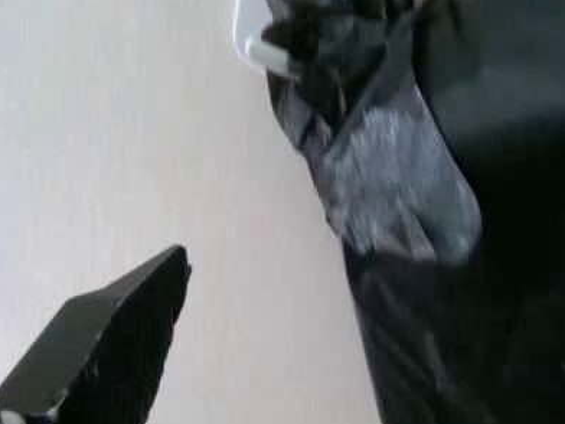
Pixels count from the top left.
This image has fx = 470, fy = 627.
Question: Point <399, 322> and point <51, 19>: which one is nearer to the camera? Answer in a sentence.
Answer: It looks like point <399, 322> is nearer.

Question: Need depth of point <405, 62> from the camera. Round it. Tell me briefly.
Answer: Close to 0.14 m.

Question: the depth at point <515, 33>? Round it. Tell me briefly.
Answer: Roughly 0.11 m.

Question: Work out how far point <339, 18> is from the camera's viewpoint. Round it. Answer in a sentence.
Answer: That's 0.16 m.

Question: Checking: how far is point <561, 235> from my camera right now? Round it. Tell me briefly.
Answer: Roughly 0.12 m from the viewpoint.

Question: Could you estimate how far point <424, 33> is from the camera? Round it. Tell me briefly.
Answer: Somewhere near 0.14 m.

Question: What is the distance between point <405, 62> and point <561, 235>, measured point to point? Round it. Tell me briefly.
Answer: About 0.06 m.

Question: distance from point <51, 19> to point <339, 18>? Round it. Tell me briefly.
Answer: Somewhere around 0.18 m.

